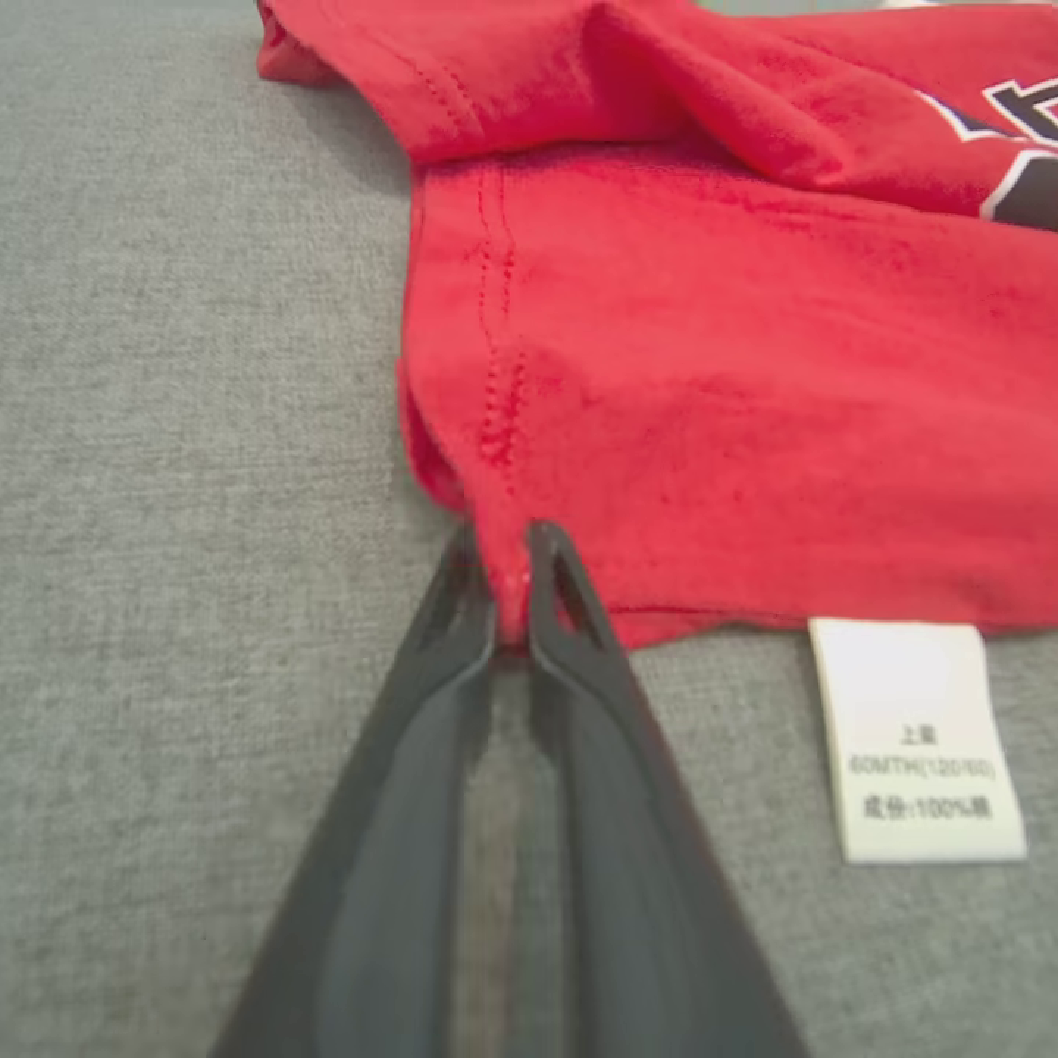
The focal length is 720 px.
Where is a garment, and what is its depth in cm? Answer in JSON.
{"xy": [916, 306], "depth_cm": 15.1}
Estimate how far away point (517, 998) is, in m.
0.07
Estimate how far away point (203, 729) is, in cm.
8.7
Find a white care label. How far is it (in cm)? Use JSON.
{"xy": [929, 810], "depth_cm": 9.2}
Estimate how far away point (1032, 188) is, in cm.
15.9
